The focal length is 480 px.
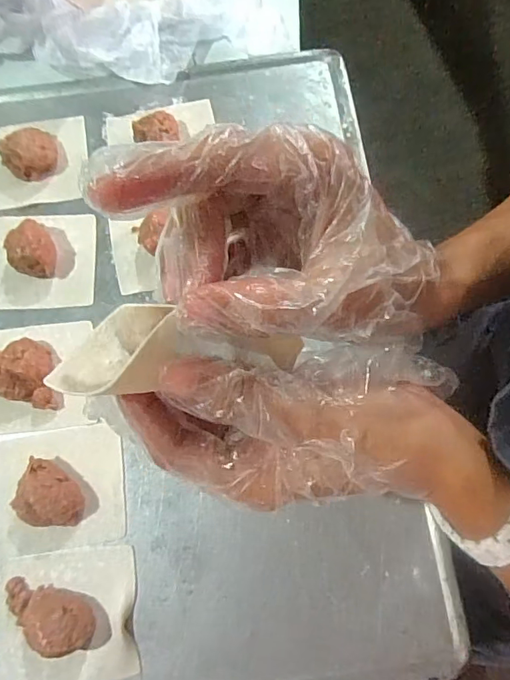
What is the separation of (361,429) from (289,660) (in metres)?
0.181

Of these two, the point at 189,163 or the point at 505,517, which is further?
the point at 505,517

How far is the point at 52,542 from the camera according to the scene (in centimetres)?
29.9

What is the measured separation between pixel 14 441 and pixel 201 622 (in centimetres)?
16.6

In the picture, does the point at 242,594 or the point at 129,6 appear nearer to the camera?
the point at 242,594

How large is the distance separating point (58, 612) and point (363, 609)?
0.582ft

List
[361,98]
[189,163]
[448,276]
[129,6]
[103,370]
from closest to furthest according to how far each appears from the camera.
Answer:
1. [189,163]
2. [103,370]
3. [448,276]
4. [129,6]
5. [361,98]

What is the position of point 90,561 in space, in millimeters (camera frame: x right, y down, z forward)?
(-101, 137, 295)

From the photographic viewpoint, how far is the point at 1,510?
0.306m

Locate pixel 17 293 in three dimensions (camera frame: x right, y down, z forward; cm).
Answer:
(-17.0, -3.2, 35.1)

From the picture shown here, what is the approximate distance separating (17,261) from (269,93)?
0.234 metres

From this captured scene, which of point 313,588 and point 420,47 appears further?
point 420,47

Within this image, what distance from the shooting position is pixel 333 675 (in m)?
0.267

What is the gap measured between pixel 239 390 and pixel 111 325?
57 mm

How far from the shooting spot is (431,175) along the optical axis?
123.6 centimetres

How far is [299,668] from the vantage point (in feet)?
0.882

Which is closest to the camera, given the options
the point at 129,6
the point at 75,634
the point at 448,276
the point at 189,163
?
the point at 189,163

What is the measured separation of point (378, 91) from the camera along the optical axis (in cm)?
124.6

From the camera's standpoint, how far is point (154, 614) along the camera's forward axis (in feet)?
0.936

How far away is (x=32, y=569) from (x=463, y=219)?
1329mm

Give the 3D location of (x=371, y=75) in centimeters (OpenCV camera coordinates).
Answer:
(30.3, -68.3, 125.3)

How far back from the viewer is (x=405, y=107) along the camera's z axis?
1236mm

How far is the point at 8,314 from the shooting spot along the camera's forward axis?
0.347 metres
